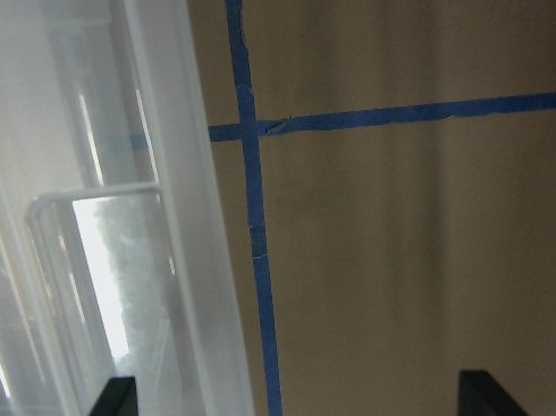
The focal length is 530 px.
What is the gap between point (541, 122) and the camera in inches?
12.78

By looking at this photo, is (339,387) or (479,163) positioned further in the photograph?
(339,387)

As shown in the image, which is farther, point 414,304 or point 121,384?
point 414,304

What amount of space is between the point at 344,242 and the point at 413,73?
113mm

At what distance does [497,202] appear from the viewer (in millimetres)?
341

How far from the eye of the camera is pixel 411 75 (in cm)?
31.2

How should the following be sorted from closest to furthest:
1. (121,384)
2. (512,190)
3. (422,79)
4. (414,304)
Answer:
(121,384)
(422,79)
(512,190)
(414,304)

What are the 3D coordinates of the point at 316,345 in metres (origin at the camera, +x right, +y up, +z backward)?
(0.026, -0.096, -0.373)

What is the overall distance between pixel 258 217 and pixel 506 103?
165 mm

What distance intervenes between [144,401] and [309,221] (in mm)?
169

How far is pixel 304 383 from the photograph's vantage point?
38.3cm

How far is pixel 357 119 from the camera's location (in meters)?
0.320

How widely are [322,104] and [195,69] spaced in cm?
7.8

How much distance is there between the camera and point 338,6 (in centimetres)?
29.7

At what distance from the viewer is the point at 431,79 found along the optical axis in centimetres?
31.3

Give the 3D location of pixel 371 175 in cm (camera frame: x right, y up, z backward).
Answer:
(5.8, 2.1, -33.2)

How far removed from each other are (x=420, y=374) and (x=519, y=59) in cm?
22.2

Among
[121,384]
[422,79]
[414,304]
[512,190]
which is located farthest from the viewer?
[414,304]

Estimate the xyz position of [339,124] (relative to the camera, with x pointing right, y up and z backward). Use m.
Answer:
(0.037, 0.051, -0.320)

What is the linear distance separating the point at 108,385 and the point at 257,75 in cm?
21.3

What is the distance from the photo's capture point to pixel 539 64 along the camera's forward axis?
313 mm

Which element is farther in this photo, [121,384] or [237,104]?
[237,104]

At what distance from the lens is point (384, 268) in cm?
35.4
